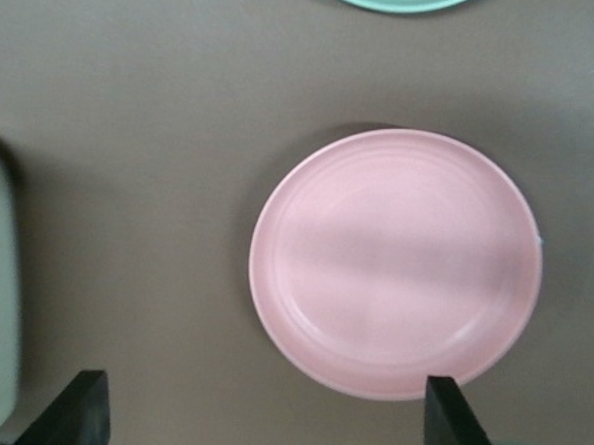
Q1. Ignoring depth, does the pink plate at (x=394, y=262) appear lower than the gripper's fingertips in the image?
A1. No.

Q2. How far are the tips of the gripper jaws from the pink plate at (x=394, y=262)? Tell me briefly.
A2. Roughly 24.4 centimetres.

